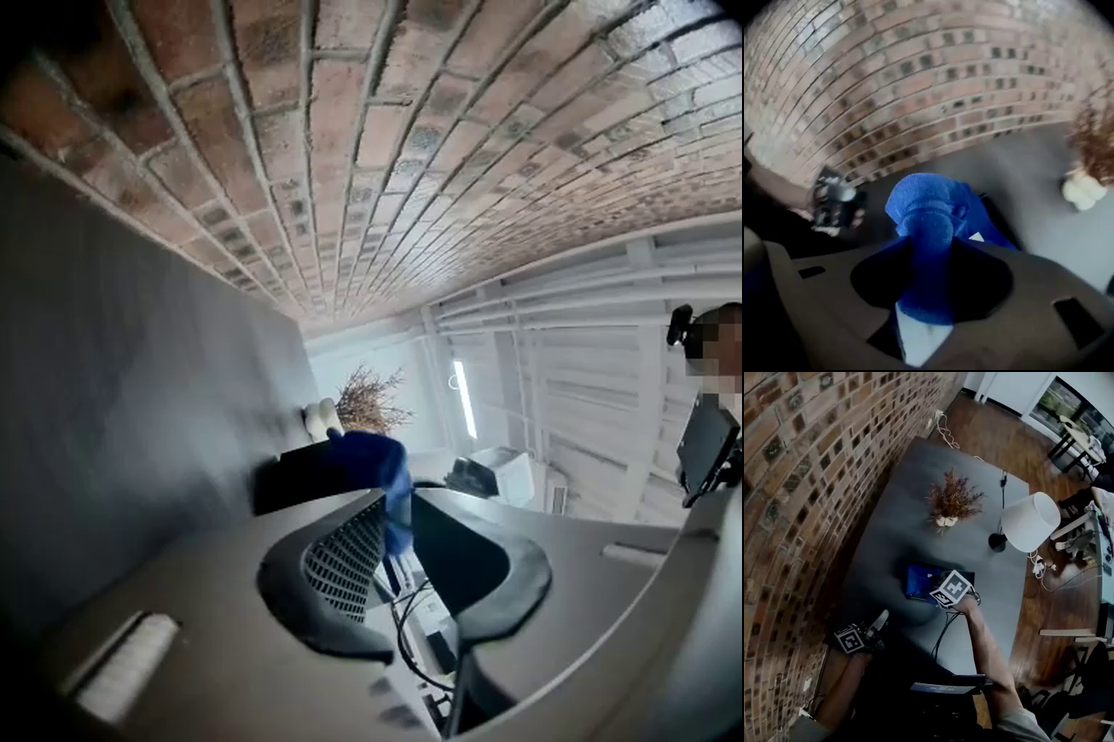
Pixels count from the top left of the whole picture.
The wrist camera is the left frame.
Q: need distance the cloth at [372, 463] to the spot at [467, 265]
Use centimeters. A rough figure will do. Don't use digits.
A: One hundred twenty-one centimetres
Q: Which of the cloth at [372, 463] and the spot at [209, 255] is the camera farther from?
A: The spot at [209, 255]
Q: Compute the depth of the spot at [536, 358] in camera coordinates. Use centimeters. A rough figure will do. Don't use digits.
A: One hundred ninety-three centimetres
Q: the spot at [266, 347] vs the spot at [467, 265], which is further away
A: The spot at [467, 265]
Q: Find the difference in distance from the camera, the spot at [419, 409] versus the spot at [475, 322]. Use centimeters. A rough figure will do. Don't use digits.
A: One hundred thirty-one centimetres
